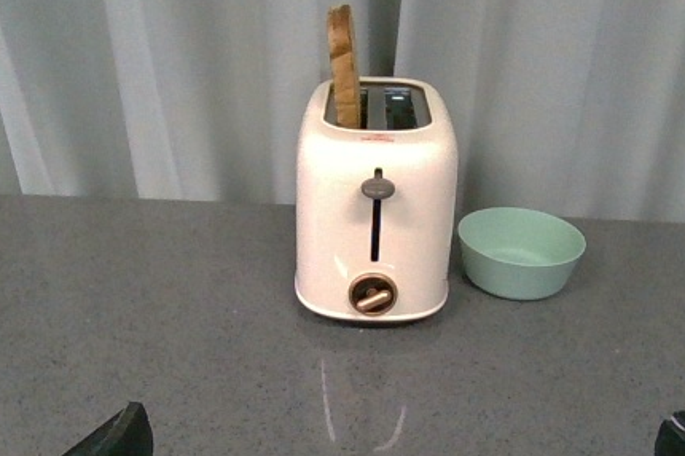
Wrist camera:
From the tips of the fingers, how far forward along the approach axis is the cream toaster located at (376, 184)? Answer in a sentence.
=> Looking down the gripper's axis, the fingertips are behind the cream toaster located at (376, 184) by 36.0 cm.
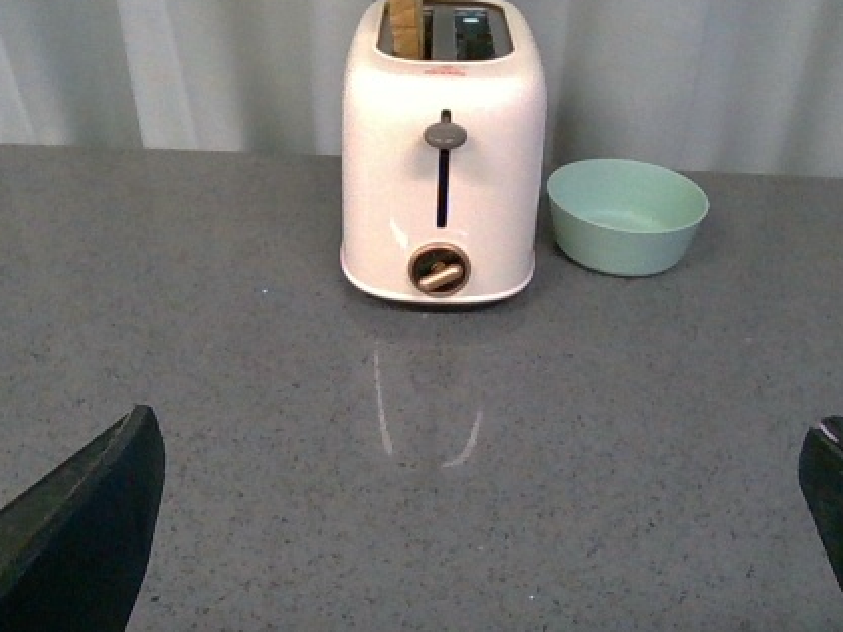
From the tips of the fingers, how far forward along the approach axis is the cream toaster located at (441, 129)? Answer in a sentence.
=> Looking down the gripper's axis, the fingertips are behind the cream toaster located at (441, 129) by 35.3 cm.
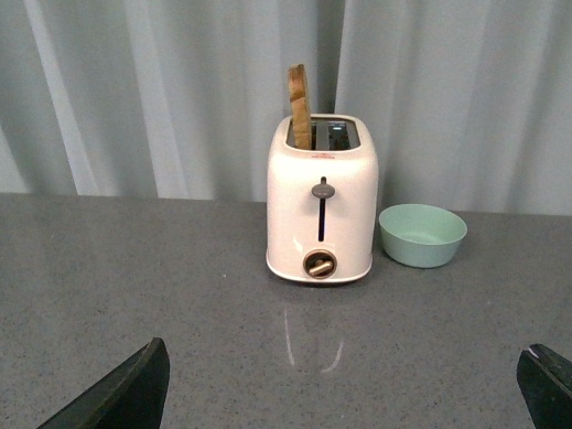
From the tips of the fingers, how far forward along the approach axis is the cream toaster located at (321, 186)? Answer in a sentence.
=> Looking down the gripper's axis, the fingertips are behind the cream toaster located at (321, 186) by 35.6 cm.
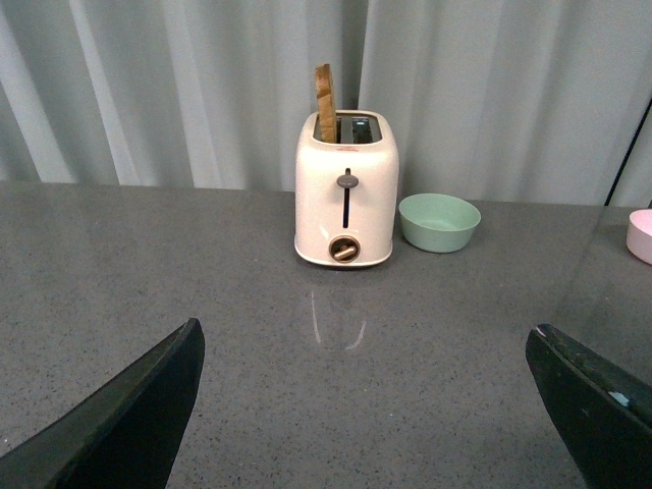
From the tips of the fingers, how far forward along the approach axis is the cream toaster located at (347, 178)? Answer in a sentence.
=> Looking down the gripper's axis, the fingertips are behind the cream toaster located at (347, 178) by 35.8 cm.
